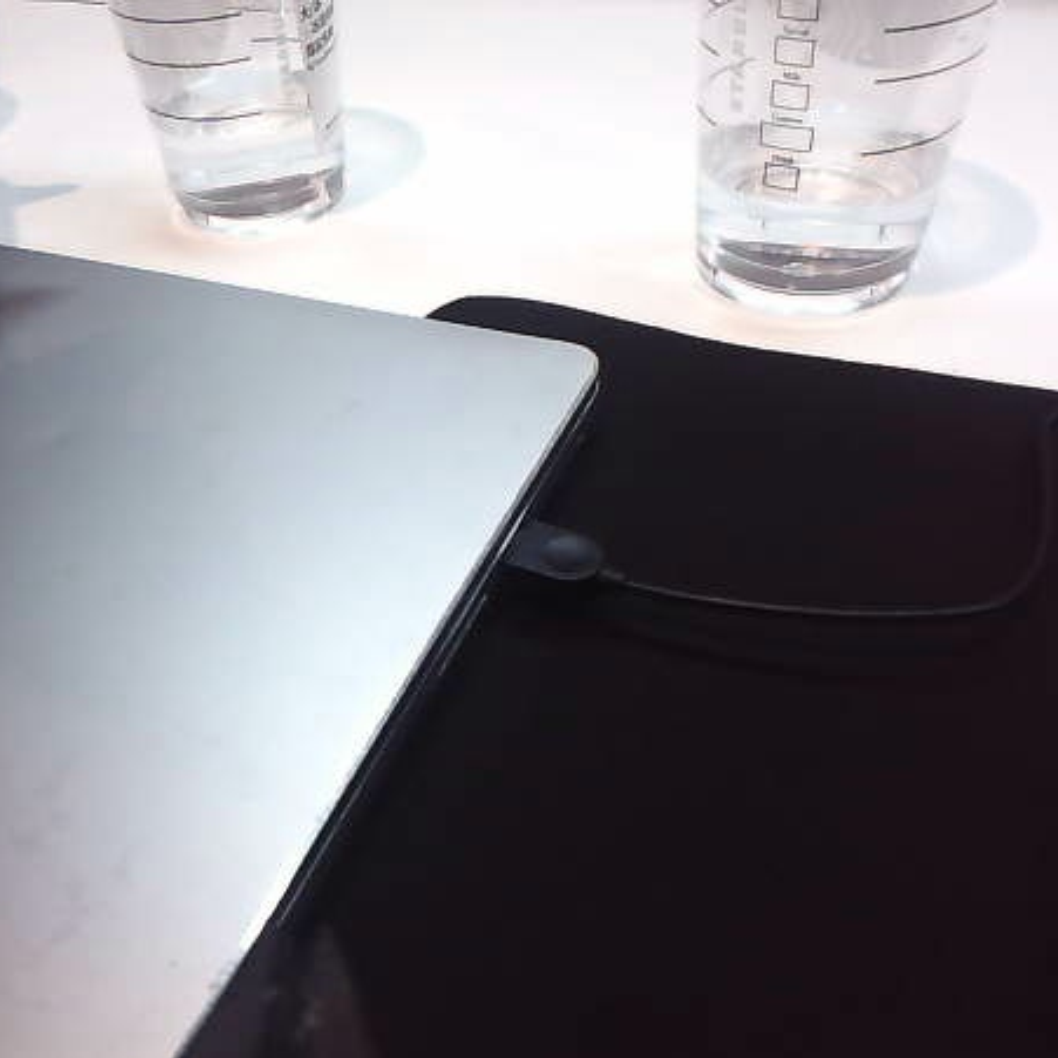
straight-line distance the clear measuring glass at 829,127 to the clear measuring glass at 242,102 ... 18.3 cm
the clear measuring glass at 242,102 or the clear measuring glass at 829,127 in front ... The clear measuring glass at 829,127
